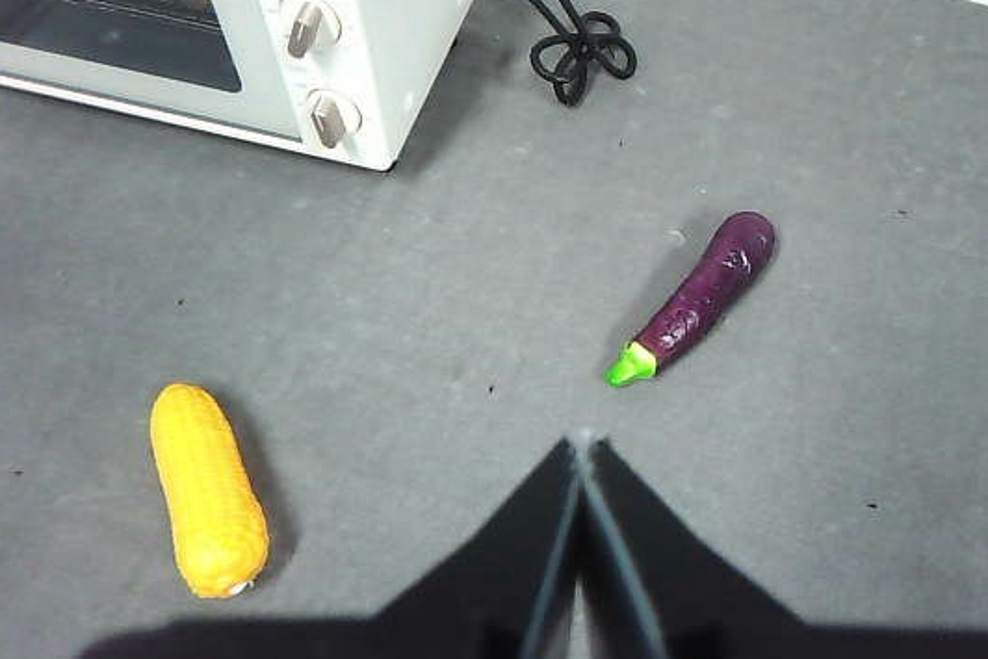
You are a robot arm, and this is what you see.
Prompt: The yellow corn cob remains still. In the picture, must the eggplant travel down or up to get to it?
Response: down

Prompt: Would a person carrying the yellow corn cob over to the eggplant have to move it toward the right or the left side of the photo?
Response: right

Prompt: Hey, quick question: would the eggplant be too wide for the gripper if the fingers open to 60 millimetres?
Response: no

